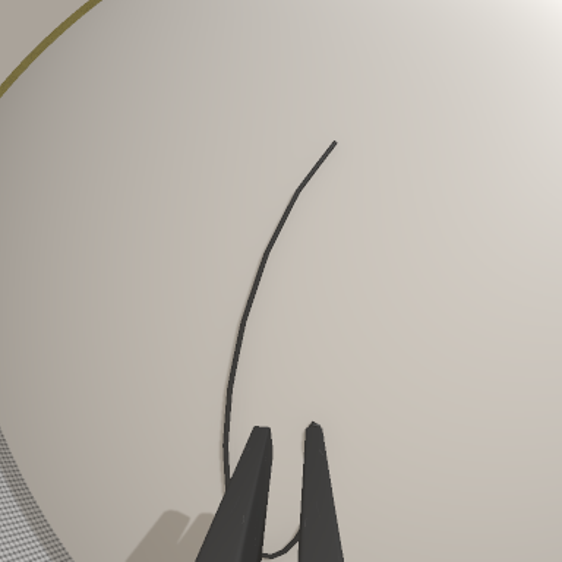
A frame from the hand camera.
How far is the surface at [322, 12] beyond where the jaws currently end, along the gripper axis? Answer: Approx. 25.8 cm.
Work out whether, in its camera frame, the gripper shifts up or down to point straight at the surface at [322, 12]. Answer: Head up to aim at the surface at [322, 12].
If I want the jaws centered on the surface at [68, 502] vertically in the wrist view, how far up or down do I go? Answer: Go 12.5 cm down.
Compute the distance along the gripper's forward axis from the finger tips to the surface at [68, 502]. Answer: Roughly 2.0 cm.
